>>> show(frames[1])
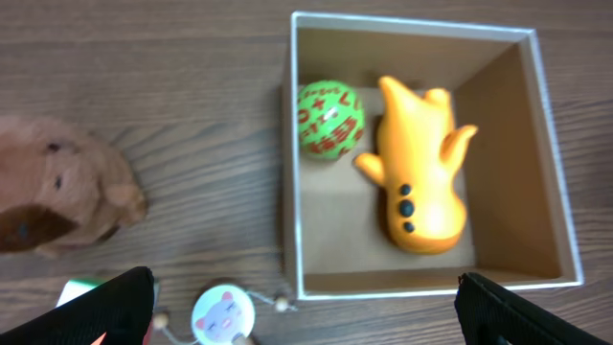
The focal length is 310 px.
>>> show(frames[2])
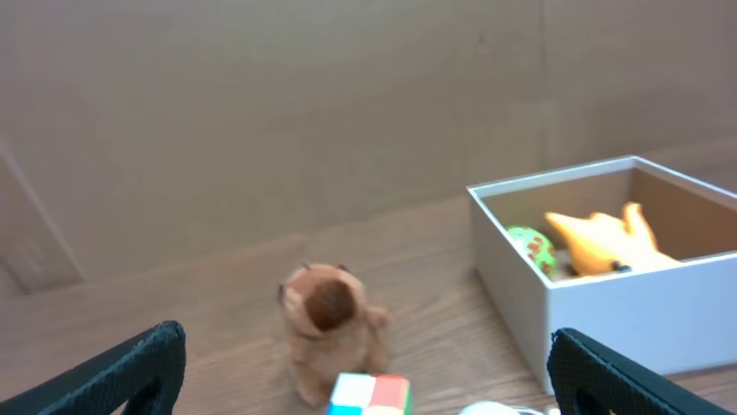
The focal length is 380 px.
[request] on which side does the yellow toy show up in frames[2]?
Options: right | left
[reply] right
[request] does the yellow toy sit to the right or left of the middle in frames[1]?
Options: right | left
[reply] right
